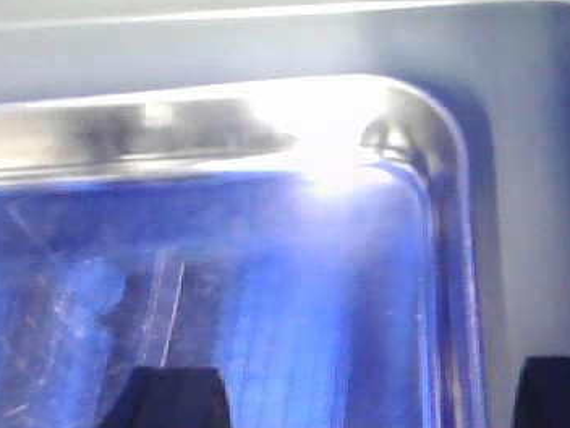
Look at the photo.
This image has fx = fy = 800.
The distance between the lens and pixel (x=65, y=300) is 10 inches.
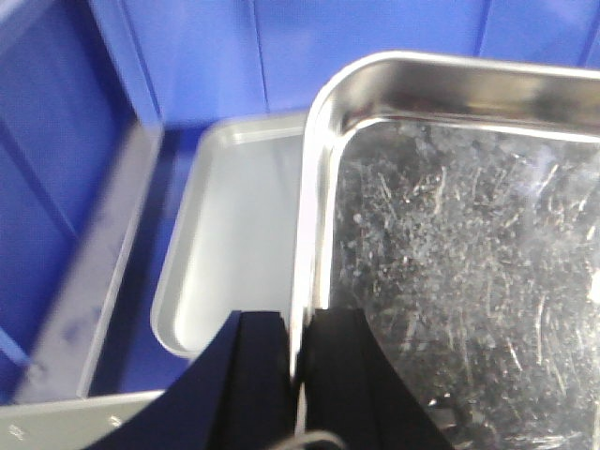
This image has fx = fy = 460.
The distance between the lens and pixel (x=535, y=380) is 6 inches.
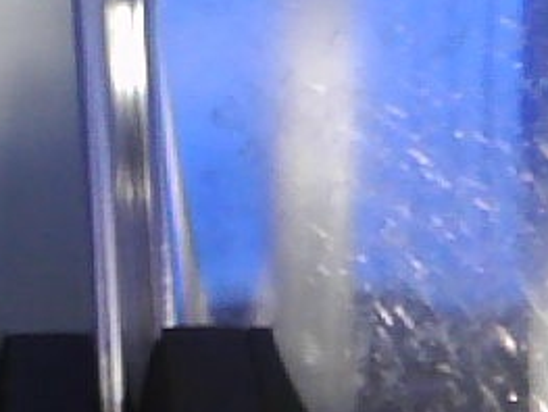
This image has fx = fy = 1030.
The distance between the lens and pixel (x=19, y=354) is 4 inches.
